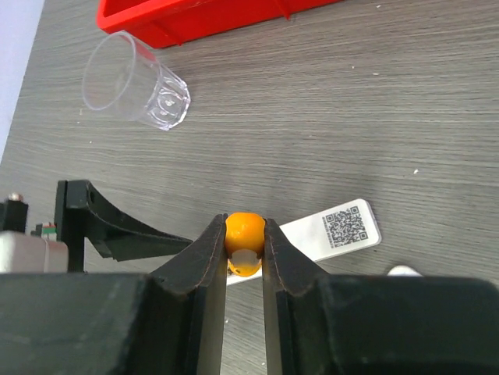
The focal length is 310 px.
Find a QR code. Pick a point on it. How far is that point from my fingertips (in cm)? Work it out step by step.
Where the fingertips would meet: at (244, 224), depth ≈ 14.9 cm
QR code: at (345, 228), depth ≈ 22.8 cm
Forward = object depth - fingertip depth = 22.8 - 14.9 = 7.9 cm
Right of the fingertips ≈ 7.4 cm
Down from the fingertips ≈ 1.3 cm
Distance = √(forward² + right² + down²) = √(7.9² + 7.4² + 1.3²) = 10.9 cm
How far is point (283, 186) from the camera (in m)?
0.282
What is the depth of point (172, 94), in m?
0.337
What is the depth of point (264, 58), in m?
0.318
